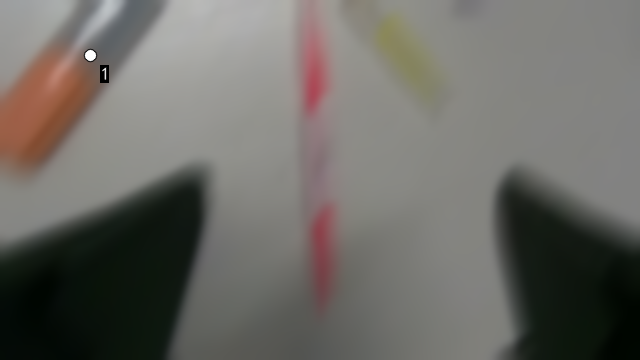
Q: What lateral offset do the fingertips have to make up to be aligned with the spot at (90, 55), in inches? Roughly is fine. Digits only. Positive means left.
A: 4
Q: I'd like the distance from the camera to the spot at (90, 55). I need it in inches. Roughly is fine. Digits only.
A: 8
